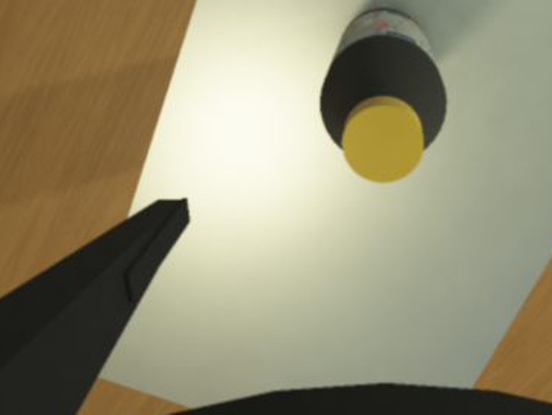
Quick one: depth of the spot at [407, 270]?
436 millimeters
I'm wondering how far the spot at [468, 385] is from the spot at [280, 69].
287 millimeters
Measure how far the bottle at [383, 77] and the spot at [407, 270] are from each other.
231 millimeters
